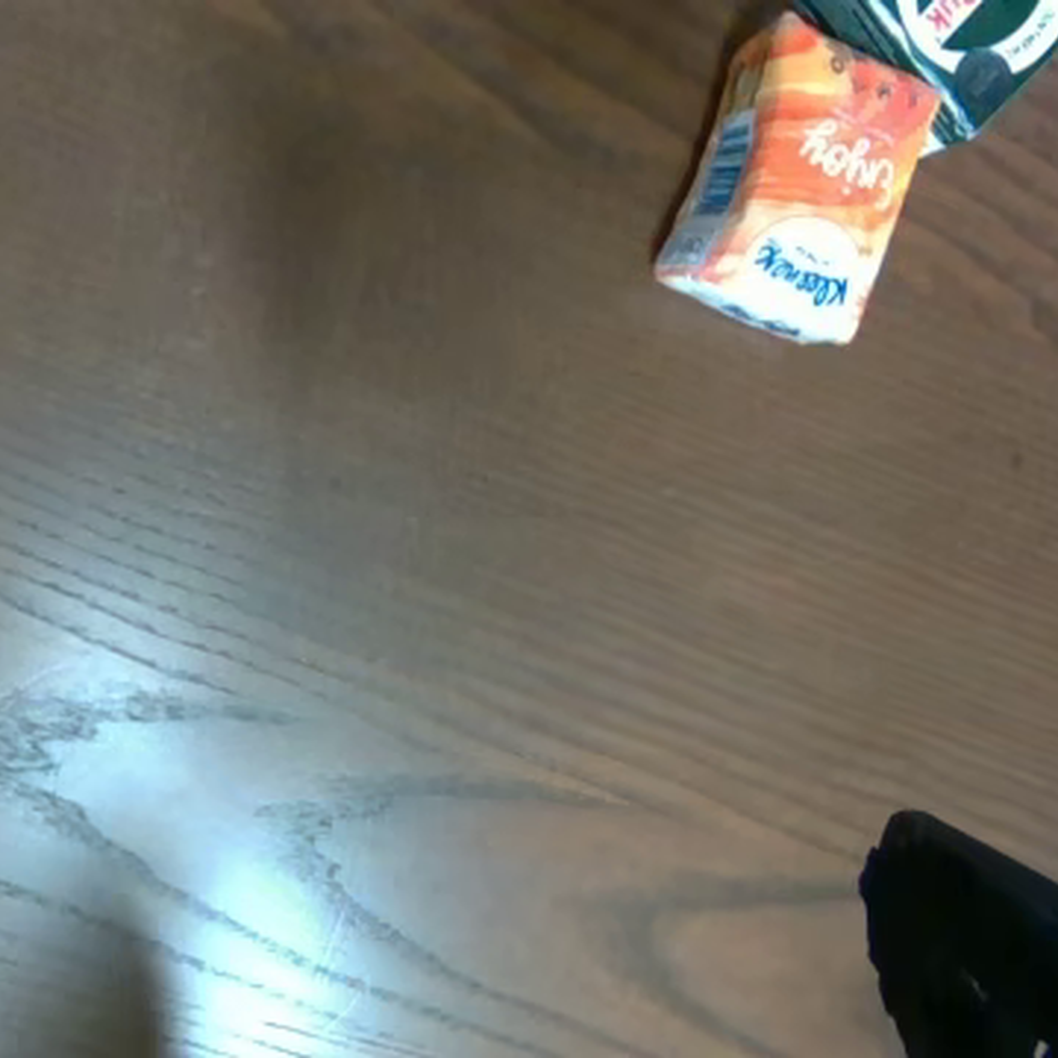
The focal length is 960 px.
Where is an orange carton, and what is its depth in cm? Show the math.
Position in the image: (777, 248)
Edges: (710, 146), (894, 216)
Apparent size = sqrt((894 - 710)**2 + (216 - 146)**2) = 197 px
Actual size ~ 5.3 cm
Depth = focal length * actual size / apparent size = 960 * 5.3 / 197 = 25.8 cm
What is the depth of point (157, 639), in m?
0.274
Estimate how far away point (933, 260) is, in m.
0.295
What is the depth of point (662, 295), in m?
0.283
